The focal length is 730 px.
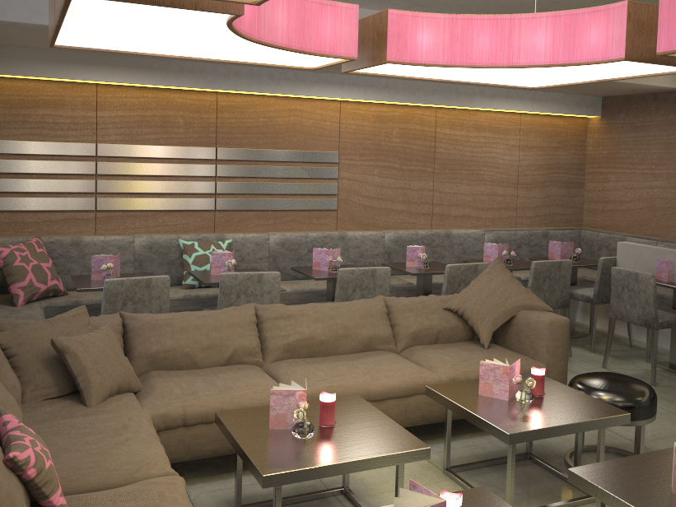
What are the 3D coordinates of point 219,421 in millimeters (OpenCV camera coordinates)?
(-482, 684, 3060)

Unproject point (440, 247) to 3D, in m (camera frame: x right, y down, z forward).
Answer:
(0.93, -0.06, 6.60)

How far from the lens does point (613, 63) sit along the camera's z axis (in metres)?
2.85

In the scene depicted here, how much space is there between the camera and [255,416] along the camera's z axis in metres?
3.08

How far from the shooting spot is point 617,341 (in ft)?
20.2

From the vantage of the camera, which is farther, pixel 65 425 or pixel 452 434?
pixel 452 434

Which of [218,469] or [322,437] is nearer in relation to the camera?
[322,437]

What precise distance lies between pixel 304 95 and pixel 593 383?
3.39 metres

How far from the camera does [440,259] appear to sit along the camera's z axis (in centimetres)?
662

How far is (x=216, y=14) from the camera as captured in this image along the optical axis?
84.1 inches

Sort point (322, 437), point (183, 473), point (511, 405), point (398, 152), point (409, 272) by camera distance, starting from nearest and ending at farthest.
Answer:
point (322, 437)
point (511, 405)
point (183, 473)
point (409, 272)
point (398, 152)

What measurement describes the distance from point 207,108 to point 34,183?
139 cm

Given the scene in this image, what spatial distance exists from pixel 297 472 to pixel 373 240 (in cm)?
386

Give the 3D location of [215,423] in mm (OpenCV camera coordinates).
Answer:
(-545, 755, 3346)

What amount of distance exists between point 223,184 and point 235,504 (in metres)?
3.23

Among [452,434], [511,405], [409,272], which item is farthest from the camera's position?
[409,272]

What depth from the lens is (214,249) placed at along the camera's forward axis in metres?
5.67

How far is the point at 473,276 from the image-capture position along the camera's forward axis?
205 inches

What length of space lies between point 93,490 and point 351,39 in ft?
6.28

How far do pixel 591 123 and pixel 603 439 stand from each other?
4.78m

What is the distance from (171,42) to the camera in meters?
2.73

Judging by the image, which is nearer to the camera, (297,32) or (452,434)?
(297,32)

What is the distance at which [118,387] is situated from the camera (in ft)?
11.0
